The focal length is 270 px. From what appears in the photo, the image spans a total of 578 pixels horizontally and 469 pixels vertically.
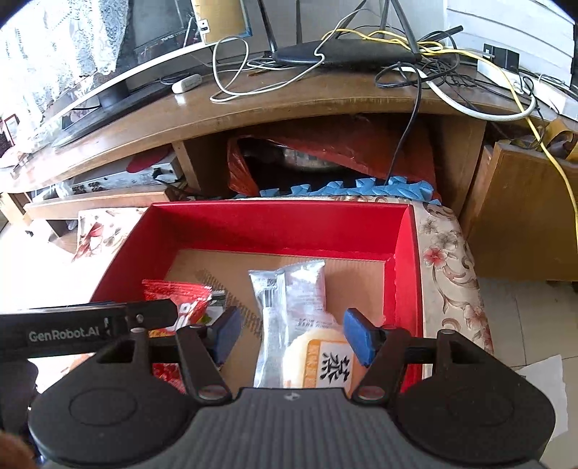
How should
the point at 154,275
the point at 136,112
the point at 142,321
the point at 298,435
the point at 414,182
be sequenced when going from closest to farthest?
the point at 298,435
the point at 142,321
the point at 154,275
the point at 414,182
the point at 136,112

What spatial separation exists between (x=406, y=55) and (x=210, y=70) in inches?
17.57

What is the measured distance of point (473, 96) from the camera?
0.775 feet

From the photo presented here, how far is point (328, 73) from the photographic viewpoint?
32.0 cm

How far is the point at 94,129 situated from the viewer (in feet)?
1.45

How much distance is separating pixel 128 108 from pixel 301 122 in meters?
0.38

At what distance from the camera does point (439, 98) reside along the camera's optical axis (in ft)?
0.75

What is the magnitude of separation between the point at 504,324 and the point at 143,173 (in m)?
0.74

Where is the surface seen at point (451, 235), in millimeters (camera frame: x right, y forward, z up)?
(176, 260, 17)

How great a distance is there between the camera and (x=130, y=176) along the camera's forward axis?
383 millimetres

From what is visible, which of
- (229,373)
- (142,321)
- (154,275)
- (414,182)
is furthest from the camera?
(414,182)

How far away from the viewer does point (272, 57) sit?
1.275 feet

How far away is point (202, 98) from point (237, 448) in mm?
430

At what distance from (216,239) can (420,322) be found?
0.23 meters

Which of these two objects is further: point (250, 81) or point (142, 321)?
point (250, 81)

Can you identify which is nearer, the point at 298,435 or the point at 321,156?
the point at 298,435

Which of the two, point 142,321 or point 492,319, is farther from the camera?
point 492,319

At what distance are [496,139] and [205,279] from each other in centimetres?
43.4

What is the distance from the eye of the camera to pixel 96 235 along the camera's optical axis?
38.6 cm

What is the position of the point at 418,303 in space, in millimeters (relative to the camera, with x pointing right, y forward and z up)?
(82, 158, -34)

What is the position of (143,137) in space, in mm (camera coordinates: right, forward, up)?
(-189, 288, 145)

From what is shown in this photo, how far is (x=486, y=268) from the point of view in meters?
0.34

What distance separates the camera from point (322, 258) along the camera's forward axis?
27.8 centimetres
